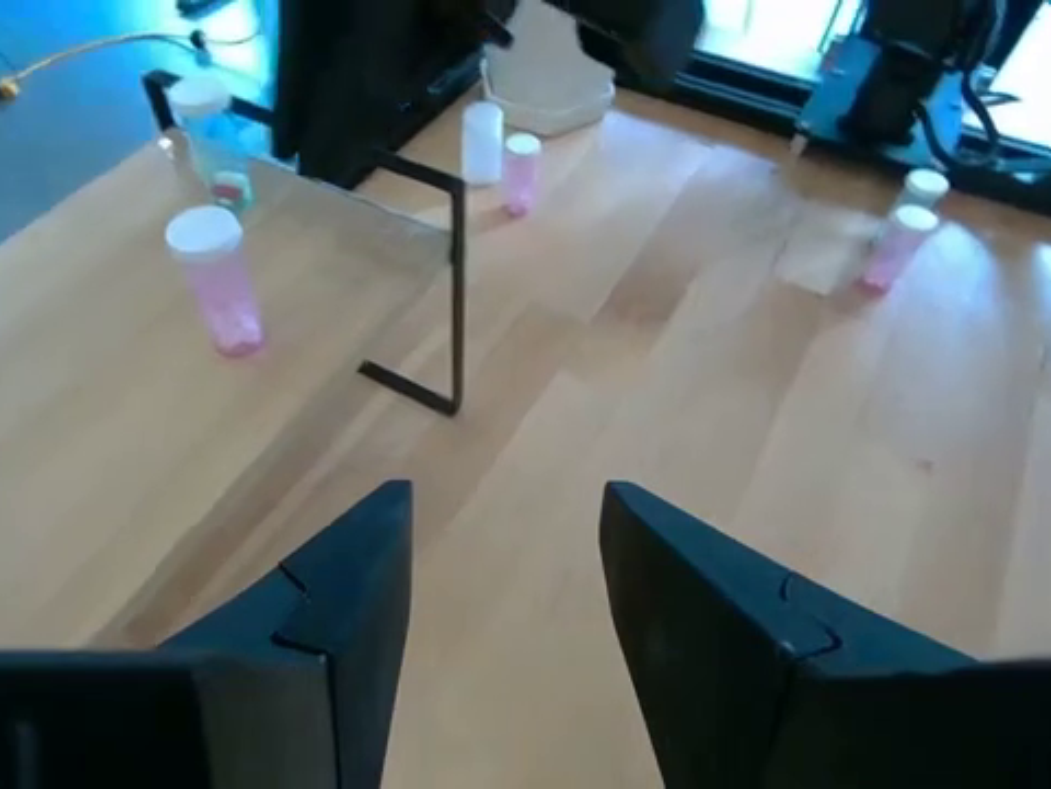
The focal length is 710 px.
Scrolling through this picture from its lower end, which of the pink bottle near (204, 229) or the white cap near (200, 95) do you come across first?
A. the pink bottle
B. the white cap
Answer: A
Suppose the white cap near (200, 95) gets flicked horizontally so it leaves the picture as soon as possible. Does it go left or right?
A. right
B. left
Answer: B
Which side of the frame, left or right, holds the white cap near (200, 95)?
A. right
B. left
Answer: B
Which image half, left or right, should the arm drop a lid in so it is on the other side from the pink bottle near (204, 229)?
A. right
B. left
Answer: A
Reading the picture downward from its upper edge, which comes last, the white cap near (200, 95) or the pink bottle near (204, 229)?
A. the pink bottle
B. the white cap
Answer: A
